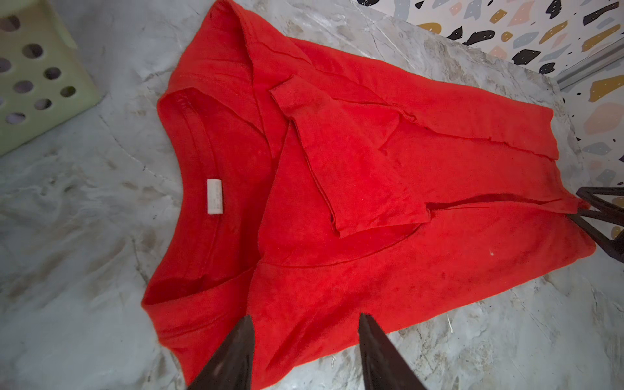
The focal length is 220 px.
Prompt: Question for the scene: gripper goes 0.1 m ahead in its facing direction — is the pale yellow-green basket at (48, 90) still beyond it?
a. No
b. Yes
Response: a. No

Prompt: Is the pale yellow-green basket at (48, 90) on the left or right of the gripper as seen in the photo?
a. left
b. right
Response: a. left

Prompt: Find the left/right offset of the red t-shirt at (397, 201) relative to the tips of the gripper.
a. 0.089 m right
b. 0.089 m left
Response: a. 0.089 m right

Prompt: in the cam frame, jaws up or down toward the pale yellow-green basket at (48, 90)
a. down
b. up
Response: b. up

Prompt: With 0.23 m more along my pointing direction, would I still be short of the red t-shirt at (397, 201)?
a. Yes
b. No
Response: b. No

